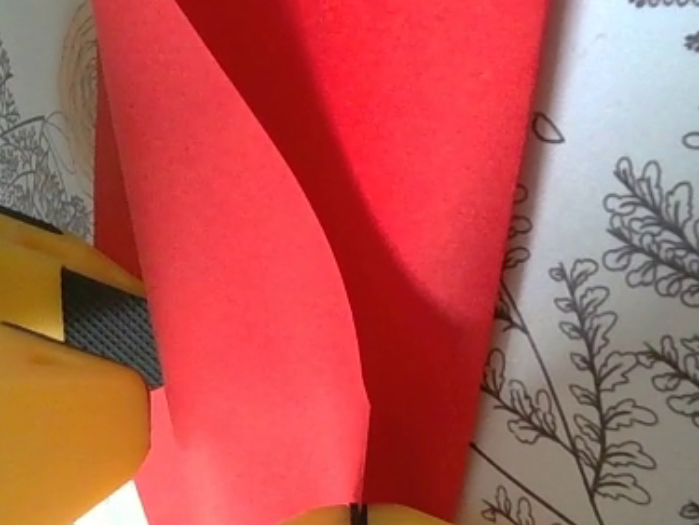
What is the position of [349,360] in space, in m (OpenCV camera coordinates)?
(0.000, 0.013, 0.097)

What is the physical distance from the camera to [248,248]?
10.3 centimetres

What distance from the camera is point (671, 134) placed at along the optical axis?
0.07 meters

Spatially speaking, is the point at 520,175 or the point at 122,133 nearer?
the point at 520,175

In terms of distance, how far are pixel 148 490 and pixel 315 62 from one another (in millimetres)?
96

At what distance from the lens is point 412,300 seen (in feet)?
0.29

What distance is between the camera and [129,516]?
6.44 inches

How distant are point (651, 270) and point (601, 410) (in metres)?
0.02

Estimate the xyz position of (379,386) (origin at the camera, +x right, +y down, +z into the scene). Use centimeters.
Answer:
(0.4, 1.6, 9.5)

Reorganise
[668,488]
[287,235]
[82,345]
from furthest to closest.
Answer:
[82,345] > [287,235] > [668,488]

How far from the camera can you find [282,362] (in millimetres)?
105

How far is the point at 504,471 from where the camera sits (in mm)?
88

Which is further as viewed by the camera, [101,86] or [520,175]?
[101,86]

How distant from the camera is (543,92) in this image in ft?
0.25

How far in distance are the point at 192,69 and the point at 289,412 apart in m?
0.05

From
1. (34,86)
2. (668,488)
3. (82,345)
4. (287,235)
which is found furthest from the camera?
(34,86)

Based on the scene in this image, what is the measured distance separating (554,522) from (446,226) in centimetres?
3.7

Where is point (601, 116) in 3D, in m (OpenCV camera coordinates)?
(0.025, -0.015, 0.073)

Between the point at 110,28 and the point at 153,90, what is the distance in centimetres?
1.4

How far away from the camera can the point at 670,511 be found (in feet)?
0.24

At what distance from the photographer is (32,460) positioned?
0.297ft
